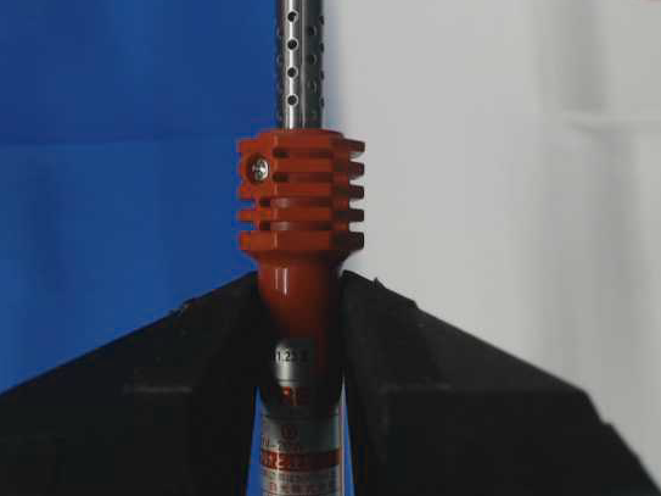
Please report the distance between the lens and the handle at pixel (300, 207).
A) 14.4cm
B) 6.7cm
A)

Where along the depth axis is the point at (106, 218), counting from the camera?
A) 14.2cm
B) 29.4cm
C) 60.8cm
B)

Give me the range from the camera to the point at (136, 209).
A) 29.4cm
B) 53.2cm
A)

